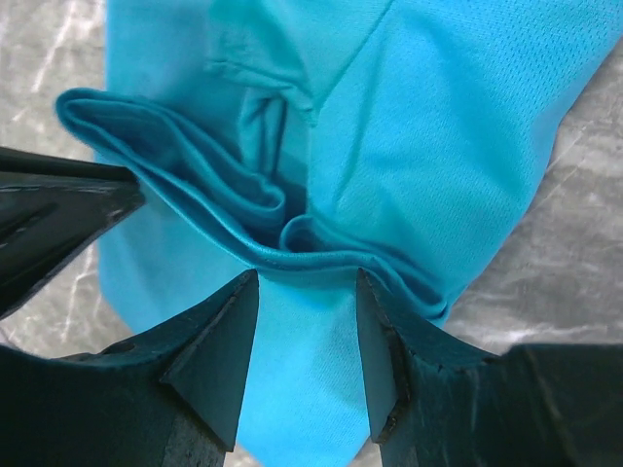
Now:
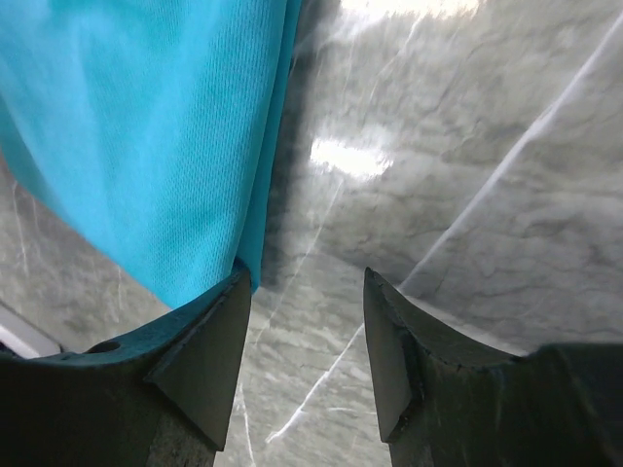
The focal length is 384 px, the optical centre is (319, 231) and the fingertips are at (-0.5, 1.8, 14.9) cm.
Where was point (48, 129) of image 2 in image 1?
[171, 299]
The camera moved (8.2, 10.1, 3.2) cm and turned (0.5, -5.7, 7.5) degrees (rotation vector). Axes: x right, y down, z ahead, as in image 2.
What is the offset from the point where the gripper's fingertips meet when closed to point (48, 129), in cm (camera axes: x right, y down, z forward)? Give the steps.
Same point in image 1: (171, 299)
Lens distortion: small
With the camera's turn undone = (171, 299) rotated by (-0.5, 5.7, -7.5) degrees = (223, 316)
Parallax in y = 316 - 129 = 187 px
Pixels from centre = 316 - 231 = 85 px
Depth = (focal length · move down - pixels from centre · move ahead) / parallax = (384 · 10.1 - 85 · 3.2) / 187 = (3878.4 - 272) / 187 = 3606.4 / 187 = 19.3 cm
Right of the camera ≈ -13.8 cm
Down from the camera ≈ -5.2 cm
From the fingertips = (right, down, depth) - fingertips = (-13.8, -5.2, 19.3) - (-0.5, 1.8, 14.9) = (-13.3, -7.0, 4.4) cm
Between the fingers? no
